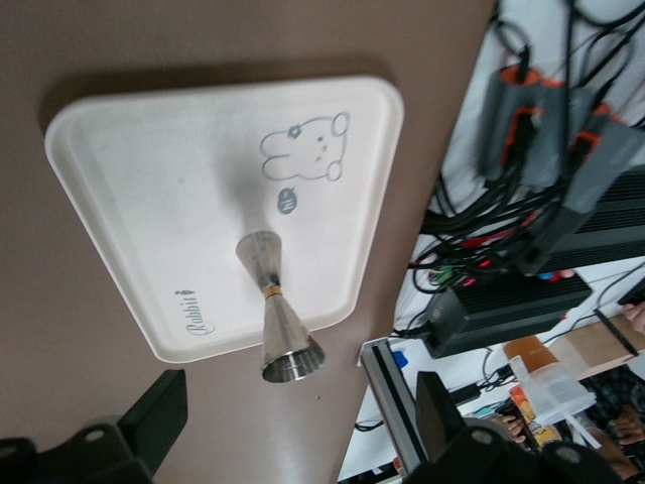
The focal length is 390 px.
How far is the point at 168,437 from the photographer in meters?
0.135

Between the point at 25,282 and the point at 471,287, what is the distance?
19.05 inches

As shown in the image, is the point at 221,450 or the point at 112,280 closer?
the point at 112,280

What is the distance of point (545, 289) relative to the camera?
0.553 m

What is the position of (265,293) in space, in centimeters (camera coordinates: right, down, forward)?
(-4.8, 3.8, 31.0)

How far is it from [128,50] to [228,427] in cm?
61.7

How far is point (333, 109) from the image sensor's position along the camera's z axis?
265 millimetres

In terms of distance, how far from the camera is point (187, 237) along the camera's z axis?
0.309m

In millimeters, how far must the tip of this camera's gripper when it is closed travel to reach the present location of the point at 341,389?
570

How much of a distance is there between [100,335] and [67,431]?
22.2cm

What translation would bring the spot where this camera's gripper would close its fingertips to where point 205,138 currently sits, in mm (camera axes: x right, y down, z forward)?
(-67, -131, 86)

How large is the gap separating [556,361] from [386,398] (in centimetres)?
45.3

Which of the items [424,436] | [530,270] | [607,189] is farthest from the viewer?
[530,270]

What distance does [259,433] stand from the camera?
736mm

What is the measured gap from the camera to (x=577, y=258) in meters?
0.471

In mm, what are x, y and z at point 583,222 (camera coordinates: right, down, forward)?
(262, -24, 395)

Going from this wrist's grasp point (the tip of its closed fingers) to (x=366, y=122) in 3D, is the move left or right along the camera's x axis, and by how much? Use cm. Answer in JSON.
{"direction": "right", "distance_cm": 4.0}

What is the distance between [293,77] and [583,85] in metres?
0.257

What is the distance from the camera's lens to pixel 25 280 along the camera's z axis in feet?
0.952

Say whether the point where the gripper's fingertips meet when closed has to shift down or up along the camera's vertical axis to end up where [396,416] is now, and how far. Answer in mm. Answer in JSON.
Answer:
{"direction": "down", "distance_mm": 159}

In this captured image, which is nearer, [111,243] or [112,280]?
[111,243]

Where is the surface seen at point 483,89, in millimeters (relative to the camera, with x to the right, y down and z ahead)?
(124, -124, 305)

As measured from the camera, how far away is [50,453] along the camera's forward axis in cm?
10.8

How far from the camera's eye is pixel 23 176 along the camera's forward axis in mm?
232

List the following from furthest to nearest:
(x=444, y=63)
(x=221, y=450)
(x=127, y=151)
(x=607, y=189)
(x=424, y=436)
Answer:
(x=221, y=450), (x=607, y=189), (x=444, y=63), (x=127, y=151), (x=424, y=436)

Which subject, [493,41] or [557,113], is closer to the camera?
[493,41]

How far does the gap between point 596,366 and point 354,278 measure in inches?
30.91
